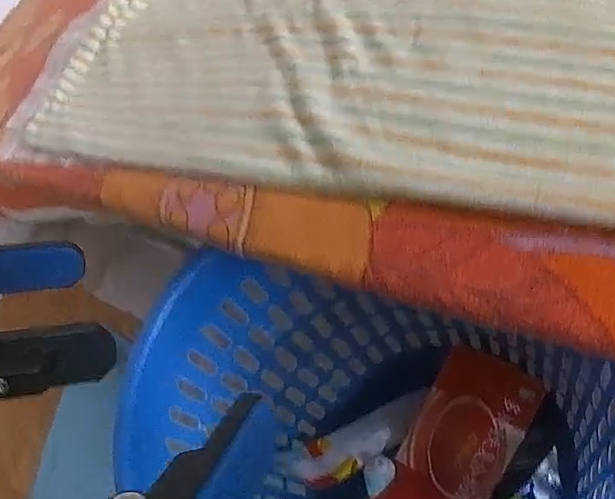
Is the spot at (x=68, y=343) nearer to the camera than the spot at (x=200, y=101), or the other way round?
the spot at (x=68, y=343)
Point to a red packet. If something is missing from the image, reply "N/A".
(x=467, y=453)
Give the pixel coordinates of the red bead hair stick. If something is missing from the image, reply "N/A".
N/A
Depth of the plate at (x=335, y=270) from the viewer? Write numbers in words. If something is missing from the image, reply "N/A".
N/A
